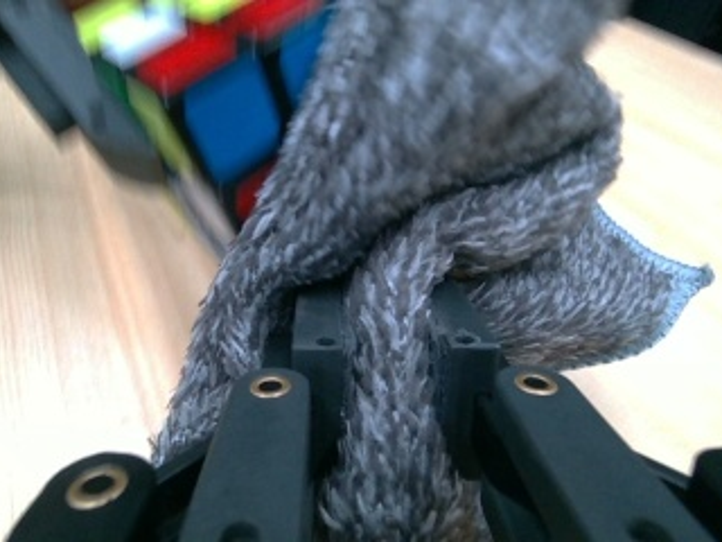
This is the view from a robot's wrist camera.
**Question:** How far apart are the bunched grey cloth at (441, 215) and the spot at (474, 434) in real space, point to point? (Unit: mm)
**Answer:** About 36 millimeters.

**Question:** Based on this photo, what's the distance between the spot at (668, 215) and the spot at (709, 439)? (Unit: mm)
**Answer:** Estimated: 141 millimeters.

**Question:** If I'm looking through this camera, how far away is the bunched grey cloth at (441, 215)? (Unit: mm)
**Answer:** Somewhere near 85 millimeters.

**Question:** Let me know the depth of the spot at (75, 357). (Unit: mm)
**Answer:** The depth is 200 millimeters.

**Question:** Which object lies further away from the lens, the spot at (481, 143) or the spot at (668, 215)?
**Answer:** the spot at (668, 215)

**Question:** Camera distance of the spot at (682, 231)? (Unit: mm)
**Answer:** It's about 283 millimeters away.

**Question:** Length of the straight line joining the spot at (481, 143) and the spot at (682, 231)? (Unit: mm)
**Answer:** I get 258 millimeters.

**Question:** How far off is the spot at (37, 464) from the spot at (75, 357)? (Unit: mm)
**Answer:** It's about 45 millimeters.

